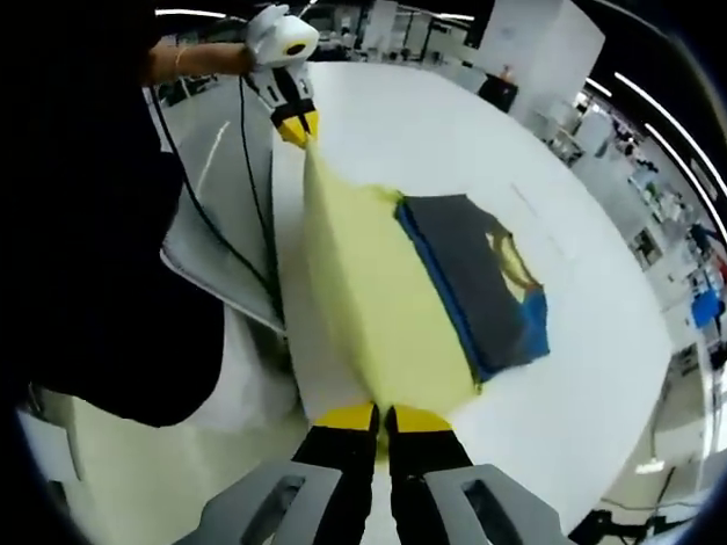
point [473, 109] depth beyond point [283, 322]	0.59 m.
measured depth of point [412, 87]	0.94 m.
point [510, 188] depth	0.51 m.
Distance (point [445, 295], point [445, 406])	0.14 m.
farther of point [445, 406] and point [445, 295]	Point [445, 295].
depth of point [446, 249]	0.35 m.
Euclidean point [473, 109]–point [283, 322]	1.19 m.
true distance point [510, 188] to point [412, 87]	0.83 m.
